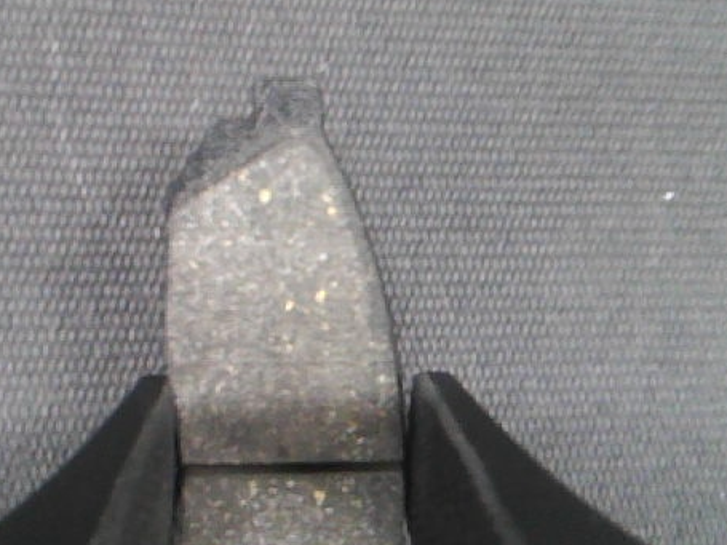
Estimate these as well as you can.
Weighing point (639, 318) against point (176, 481) for camera distance, the nearer is point (176, 481).
The depth of point (711, 478) is 16.6 cm.
The distance of point (277, 112) from point (467, 171) is about 4.2 cm.
In this image, the depth of point (555, 304) is roughly 15.9 cm.
Relative to the camera, point (333, 416) sits at a depth of 11.2 cm.
